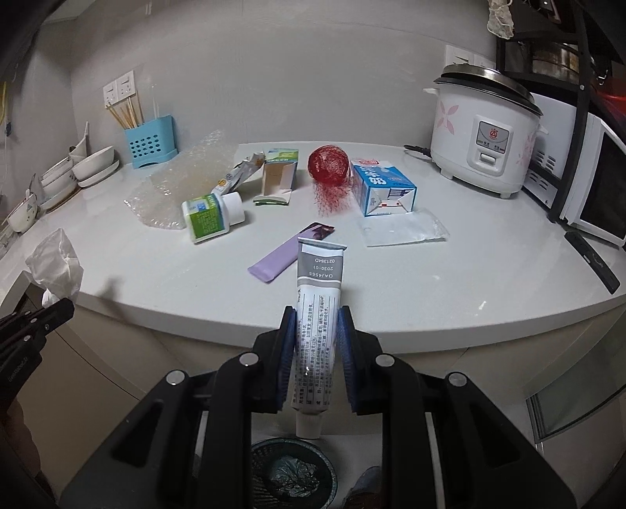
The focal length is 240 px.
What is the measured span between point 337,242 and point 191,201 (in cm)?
16.8

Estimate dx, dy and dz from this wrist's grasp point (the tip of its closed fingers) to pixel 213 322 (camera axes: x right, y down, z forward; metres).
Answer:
(-0.085, 0.017, 0.043)

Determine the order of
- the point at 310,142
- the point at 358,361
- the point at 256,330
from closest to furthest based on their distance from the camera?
the point at 358,361
the point at 256,330
the point at 310,142

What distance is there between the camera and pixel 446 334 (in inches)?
6.64

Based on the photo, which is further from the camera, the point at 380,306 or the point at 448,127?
the point at 448,127

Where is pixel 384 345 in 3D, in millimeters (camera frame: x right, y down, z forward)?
(52, 72, 177)

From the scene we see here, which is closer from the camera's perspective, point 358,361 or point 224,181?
point 358,361

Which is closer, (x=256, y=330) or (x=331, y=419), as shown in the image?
(x=256, y=330)

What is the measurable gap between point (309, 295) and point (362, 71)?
58.3 cm

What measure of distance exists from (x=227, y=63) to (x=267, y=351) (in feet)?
2.213

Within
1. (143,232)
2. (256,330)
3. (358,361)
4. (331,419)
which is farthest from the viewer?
(331,419)

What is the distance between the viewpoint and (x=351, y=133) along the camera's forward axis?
0.567 m

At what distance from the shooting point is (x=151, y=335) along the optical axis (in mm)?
251

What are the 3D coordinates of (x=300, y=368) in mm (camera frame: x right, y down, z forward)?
(-9, 54, 106)

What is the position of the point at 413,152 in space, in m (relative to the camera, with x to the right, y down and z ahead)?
(0.243, -0.267, 0.552)

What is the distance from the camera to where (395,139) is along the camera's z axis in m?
0.565

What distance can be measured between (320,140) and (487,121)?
417 millimetres

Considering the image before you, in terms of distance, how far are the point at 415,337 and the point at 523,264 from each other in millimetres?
193

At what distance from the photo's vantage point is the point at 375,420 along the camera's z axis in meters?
0.472

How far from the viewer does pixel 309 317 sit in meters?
0.119

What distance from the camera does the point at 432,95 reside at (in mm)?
472

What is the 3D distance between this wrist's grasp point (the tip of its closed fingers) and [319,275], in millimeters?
26

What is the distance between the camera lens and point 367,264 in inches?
8.75

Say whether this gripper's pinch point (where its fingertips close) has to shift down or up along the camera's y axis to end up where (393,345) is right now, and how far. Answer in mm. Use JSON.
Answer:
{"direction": "down", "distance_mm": 35}

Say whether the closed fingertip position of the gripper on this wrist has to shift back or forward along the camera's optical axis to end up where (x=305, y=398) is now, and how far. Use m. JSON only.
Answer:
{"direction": "back", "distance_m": 0.032}

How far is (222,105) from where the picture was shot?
0.518 meters

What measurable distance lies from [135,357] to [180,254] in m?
0.304
